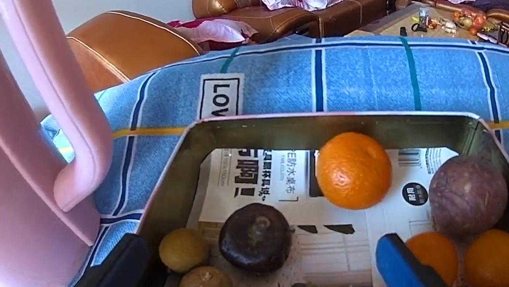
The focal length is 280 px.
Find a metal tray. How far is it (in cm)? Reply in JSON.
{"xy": [464, 133], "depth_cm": 15.6}
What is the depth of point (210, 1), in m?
1.933
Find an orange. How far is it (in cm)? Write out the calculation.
Location: (352, 164)
Endpoints: (353, 132), (353, 209)
Span in the image = 209 - 132 = 77 px
Real span ≈ 4.3 cm
Distance from the camera = focal length × real span / span in the image = 280 × 4.3 / 77 = 15.6 cm
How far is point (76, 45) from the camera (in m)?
0.816
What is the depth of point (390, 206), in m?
0.159
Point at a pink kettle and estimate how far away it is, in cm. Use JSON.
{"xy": [33, 193], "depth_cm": 12.9}
